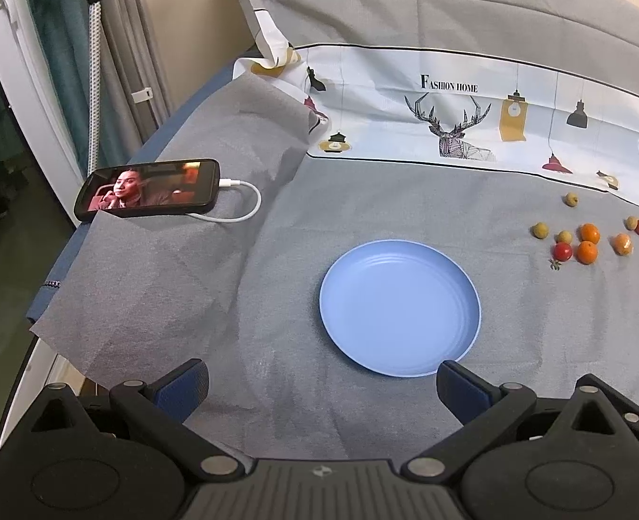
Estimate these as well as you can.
<question>Please compare the empty blue plate at (399, 307) and point (157, 47) and say which is nearer to the camera. Format: JSON</question>
<answer>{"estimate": "empty blue plate at (399, 307)"}</answer>
<question>Under 20 cm from the camera, point (264, 222)? Format: JSON</question>
<answer>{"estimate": false}</answer>
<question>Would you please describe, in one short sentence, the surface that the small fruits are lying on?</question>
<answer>They are lying on a creased grey cloth.</answer>
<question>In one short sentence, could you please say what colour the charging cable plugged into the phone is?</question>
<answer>The cable is white.</answer>
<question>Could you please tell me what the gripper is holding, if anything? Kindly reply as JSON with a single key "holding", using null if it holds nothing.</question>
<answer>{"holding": null}</answer>
